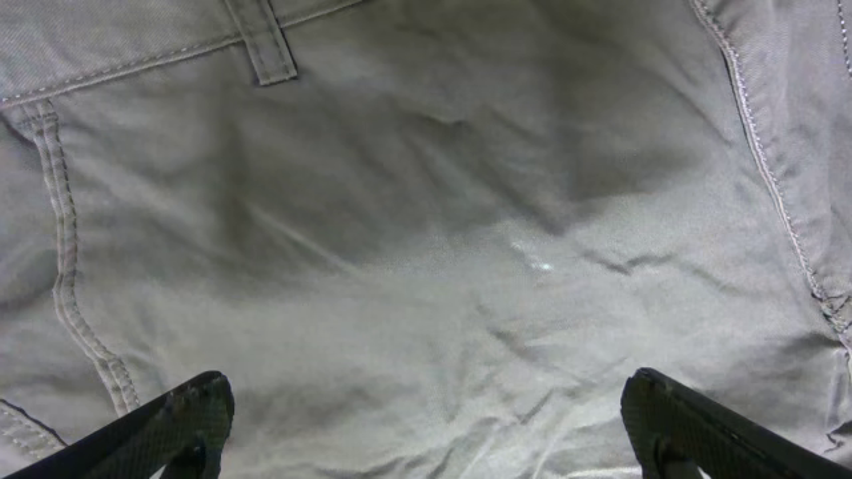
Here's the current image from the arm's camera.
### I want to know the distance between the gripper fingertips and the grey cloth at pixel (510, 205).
It's 7.7 cm.

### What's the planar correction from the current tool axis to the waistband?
9.8 cm to the left and 6.9 cm up.

